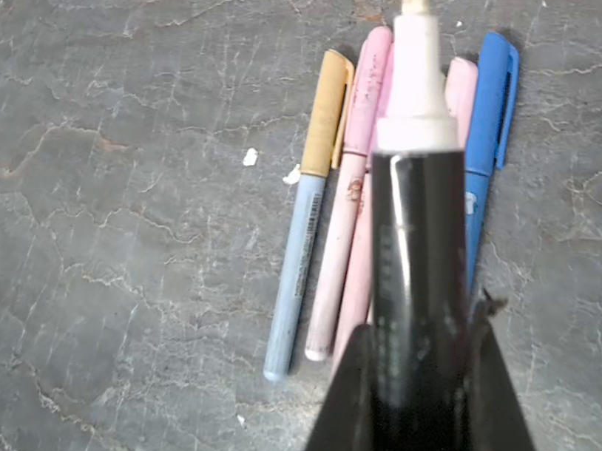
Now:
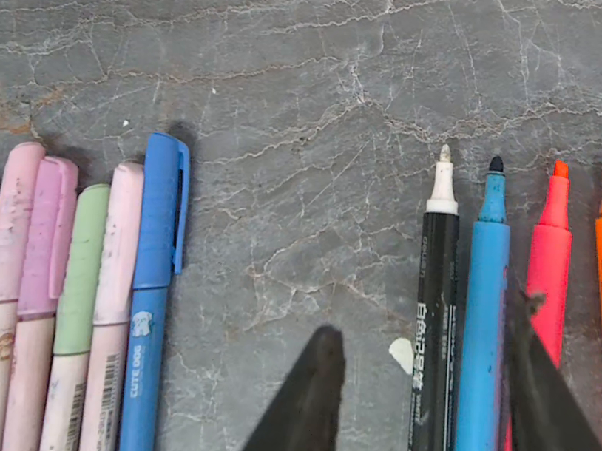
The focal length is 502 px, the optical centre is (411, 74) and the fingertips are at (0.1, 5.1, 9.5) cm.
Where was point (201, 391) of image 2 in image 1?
[511, 284]
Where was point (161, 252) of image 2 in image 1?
[488, 143]
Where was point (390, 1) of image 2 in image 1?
out of view
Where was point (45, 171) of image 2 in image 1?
[395, 53]
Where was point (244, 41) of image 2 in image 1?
out of view
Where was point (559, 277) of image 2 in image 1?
out of view
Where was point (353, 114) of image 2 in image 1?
out of view
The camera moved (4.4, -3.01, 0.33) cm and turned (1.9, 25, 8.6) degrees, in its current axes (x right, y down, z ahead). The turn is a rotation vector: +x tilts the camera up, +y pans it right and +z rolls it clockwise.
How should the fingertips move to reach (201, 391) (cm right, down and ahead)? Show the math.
Match in image 1: (511, 284)
Lens distortion: small
Corrected for the turn = (511, 284) rotated by (-1.9, -25, -8.6) degrees = (321, 302)
Parallax in x = 321 - 201 = 120 px
Pixels from centre = 321 - 411 = -90 px
Depth = (focal length × move right - pixels from centre × move ahead) / parallax = (502 × 4.4 - (-90) × 0.33) / 120 = (2208.8 - (-29.7)) / 120 = 2238.5 / 120 = 18.7 cm
Right of the camera ≈ -7.9 cm
Down from the camera ≈ 11.1 cm
From the fingertips = (right, down, depth) - fingertips = (-7.9, 11.1, 18.7) - (0.1, 5.1, 9.5) = (-8.0, 6.0, 9.2) cm
Is that point where the fingertips would close? no
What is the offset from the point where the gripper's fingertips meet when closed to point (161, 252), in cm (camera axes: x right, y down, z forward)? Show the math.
Match in image 1: (488, 143)
Lens distortion: small
Corrected for the turn = (488, 143) rotated by (-1.9, -25, -8.6) degrees = (276, 166)
Parallax in x = 276 - 161 = 115 px
Pixels from centre = 276 - 411 = -135 px
Depth = (focal length × move right - pixels from centre × move ahead) / parallax = (502 × 4.4 - (-135) × 0.33) / 115 = (2208.8 - (-44.55)) / 115 = 2253.35 / 115 = 19.6 cm
Right of the camera ≈ -9.8 cm
Down from the camera ≈ 6.5 cm
From the fingertips = (right, down, depth) - fingertips = (-9.8, 6.5, 19.6) - (0.1, 5.1, 9.5) = (-9.9, 1.4, 10.1) cm
Is that point where the fingertips would close? no
